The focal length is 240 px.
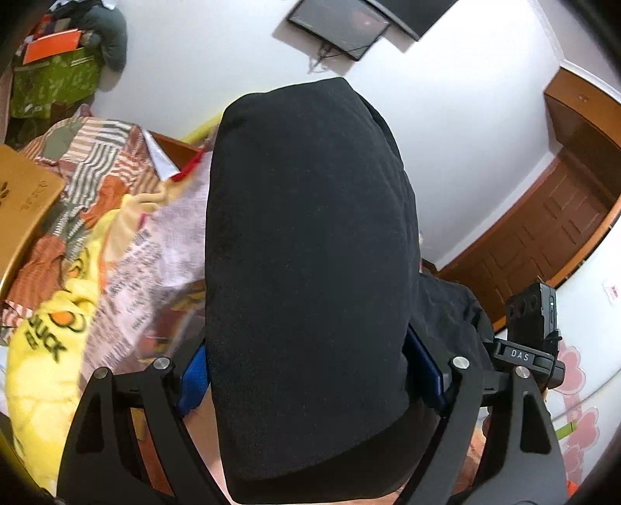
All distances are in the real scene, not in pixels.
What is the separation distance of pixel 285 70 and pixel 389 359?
1.22m

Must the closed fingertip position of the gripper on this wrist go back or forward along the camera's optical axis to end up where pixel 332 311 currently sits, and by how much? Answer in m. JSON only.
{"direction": "back", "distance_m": 0.056}

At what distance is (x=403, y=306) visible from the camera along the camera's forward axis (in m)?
0.08

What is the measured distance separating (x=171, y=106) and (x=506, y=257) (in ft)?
8.80

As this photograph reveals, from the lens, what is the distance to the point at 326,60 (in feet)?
2.84

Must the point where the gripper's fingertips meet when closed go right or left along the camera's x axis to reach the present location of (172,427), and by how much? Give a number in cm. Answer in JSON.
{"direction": "left", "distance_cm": 3.6}

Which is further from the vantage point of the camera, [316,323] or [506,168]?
[506,168]

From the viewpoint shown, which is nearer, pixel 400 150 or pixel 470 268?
pixel 400 150

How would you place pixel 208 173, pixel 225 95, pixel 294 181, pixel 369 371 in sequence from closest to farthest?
pixel 369 371
pixel 294 181
pixel 208 173
pixel 225 95

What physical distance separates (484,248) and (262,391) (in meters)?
2.41

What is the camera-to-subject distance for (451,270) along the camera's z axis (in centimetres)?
208.1

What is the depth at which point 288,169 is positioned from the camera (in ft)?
0.30

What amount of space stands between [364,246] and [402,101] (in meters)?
1.36

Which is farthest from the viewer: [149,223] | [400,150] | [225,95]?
[400,150]

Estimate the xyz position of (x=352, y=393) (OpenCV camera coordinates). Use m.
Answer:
(0.013, 0.045, 0.066)

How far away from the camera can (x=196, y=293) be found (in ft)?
1.02

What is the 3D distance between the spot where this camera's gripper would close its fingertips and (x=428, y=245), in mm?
2219

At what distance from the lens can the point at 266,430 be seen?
0.06 m

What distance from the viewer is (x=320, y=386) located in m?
0.07

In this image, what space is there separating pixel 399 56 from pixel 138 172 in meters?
1.25

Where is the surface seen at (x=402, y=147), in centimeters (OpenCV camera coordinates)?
(56.1, -63.5, 127.5)

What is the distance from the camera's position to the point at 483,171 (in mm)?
1427

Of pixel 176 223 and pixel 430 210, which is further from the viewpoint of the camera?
pixel 430 210

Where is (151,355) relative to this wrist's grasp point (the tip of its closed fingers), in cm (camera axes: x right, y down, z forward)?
(-19.7, 9.4, 9.7)

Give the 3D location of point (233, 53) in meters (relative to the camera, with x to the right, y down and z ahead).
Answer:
(-0.360, -0.918, 0.774)

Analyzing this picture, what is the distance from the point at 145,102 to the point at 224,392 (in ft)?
4.59

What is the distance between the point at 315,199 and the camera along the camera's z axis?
87mm
